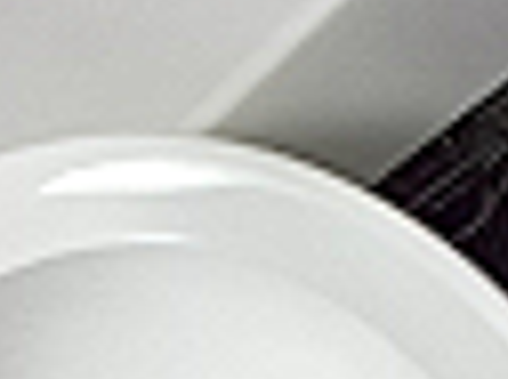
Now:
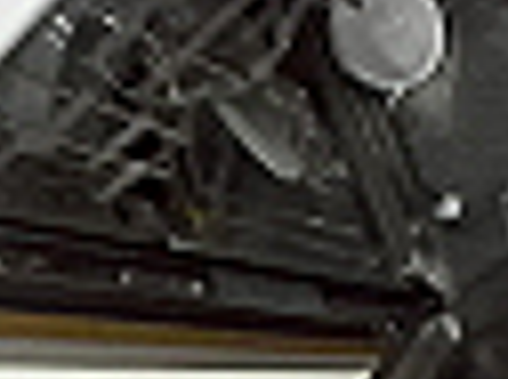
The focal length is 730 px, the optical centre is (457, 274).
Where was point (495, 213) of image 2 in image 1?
out of view
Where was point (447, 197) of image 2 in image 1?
out of view
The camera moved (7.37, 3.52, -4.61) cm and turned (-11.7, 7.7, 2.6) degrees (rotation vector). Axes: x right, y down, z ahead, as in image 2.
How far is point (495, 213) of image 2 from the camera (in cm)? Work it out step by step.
Same point in image 1: out of view, so can't triangulate
Depth by eye ≈ 92.6 cm
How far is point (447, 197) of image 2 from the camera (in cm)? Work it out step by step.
Same point in image 1: out of view, so can't triangulate
Depth by eye ≈ 95.2 cm
